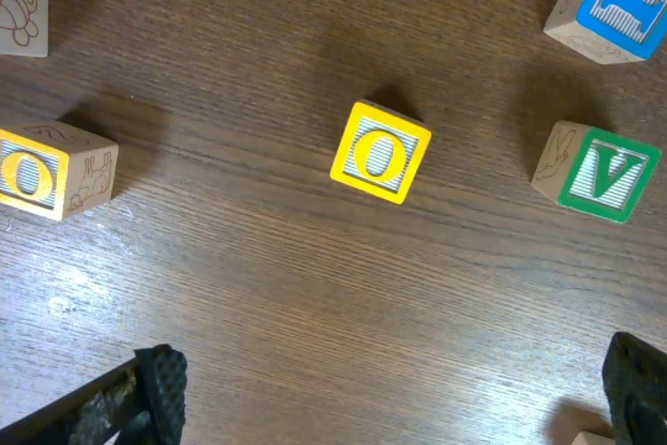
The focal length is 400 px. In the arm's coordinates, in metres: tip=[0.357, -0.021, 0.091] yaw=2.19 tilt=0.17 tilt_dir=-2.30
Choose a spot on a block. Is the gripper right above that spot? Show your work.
Block: at (51, 161)
Where the gripper would land: (387, 233)
Error right in the image ~ -0.130 m
Error up in the image ~ 0.036 m
Image right, in the arm's axes = (cos(yaw), sin(yaw)) = (cos(2.19), sin(2.19)) = (-0.580, 0.814)
Image up, in the arm's axes = (-sin(yaw), cos(yaw)) = (-0.814, -0.580)
Move = error right * image right + error up * image up = -0.130 * (-0.580, 0.814) + 0.036 * (-0.814, -0.580) = (0.046, -0.127) m
Goal = tip + move = (0.357, -0.021) + (0.046, -0.127) = (0.403, -0.148) m
Length of the move = sqrt(0.046**2 + (-0.127)**2) = 0.135 m
Lined up (within 0.02 m)? 0.135 >= 0.02, so no
